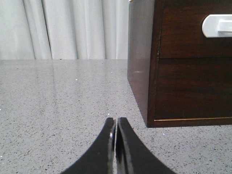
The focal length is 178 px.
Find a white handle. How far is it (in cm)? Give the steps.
Pixel: (217, 26)
Edge pixels: (217, 14), (217, 37)
Apparent size = 37 - 14 = 23 px
Actual size: about 2.9 cm
Depth = focal length * actual size / apparent size = 178 * 2.9 / 23 = 22.4 cm
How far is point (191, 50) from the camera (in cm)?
25.3
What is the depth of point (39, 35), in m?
0.71
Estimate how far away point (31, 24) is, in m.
0.70
